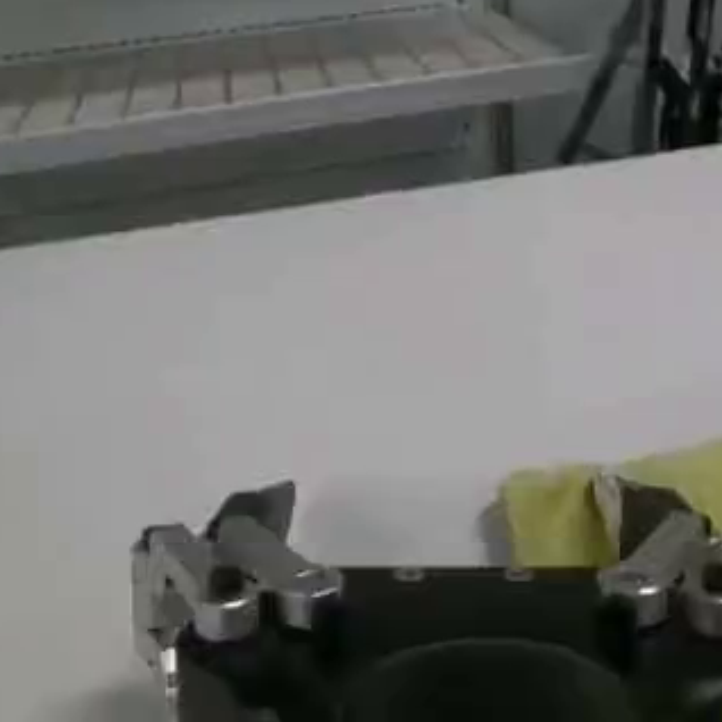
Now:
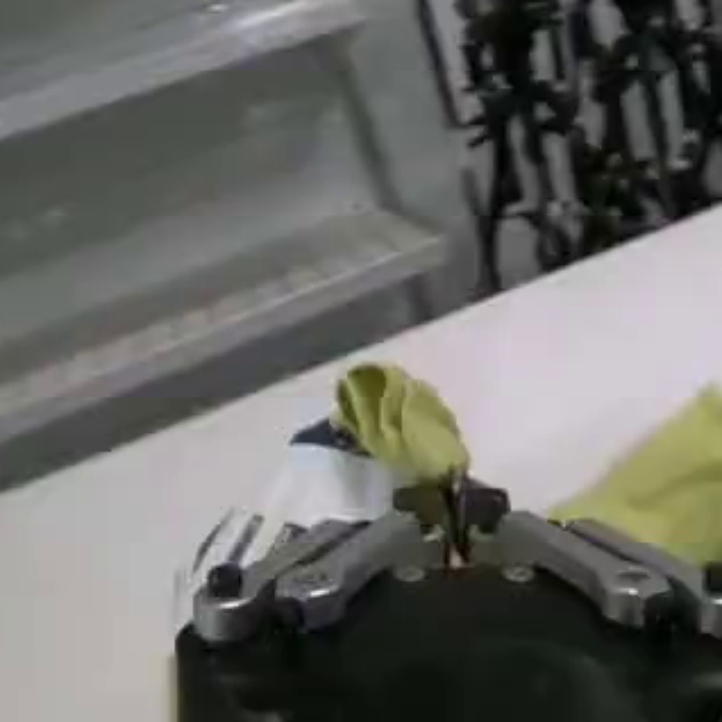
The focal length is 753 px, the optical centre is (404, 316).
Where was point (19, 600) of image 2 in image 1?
[13, 437]
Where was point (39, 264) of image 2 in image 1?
out of view
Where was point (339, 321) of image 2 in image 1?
[406, 133]
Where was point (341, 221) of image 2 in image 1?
[442, 11]
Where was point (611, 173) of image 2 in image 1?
out of view
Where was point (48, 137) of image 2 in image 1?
out of view
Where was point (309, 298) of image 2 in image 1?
[405, 92]
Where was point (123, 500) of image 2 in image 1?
[185, 308]
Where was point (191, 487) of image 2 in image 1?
[298, 314]
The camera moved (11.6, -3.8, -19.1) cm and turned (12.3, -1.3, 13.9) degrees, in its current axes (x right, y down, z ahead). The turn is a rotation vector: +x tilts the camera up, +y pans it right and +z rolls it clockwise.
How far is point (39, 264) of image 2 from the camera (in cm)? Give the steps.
Same point in image 1: out of view, so can't triangulate
Depth ≈ 128.3 cm
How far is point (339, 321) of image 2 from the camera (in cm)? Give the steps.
Same point in image 1: (406, 133)
Lens distortion: small
With the camera's turn undone = (406, 133) rotated by (-12.3, 1.3, -13.9) degrees = (399, 299)
Parallax in x = 399 − 339 = 60 px
Pixels from centre = 399 − 404 = -5 px
Depth = (focal length × move right − pixels from centre × move ahead) / parallax = (753 × 11.6 − (-5) × (-19.1)) / 60 = (8734.8 − 95.5) / 60 = 8639.3 / 60 = 144.0 cm
